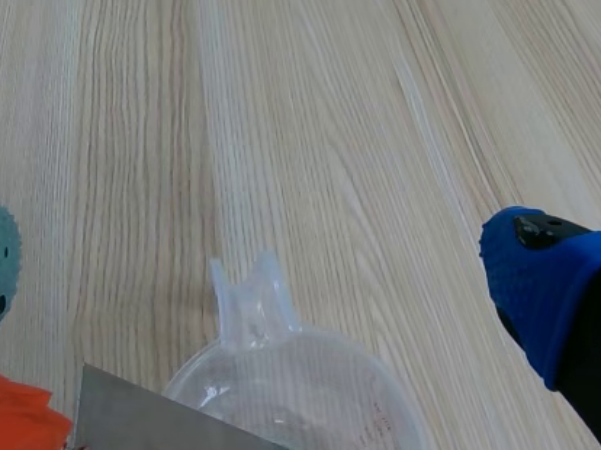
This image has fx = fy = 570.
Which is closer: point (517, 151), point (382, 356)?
point (382, 356)
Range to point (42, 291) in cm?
29
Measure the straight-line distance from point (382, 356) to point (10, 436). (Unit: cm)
24
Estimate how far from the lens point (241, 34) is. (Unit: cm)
41
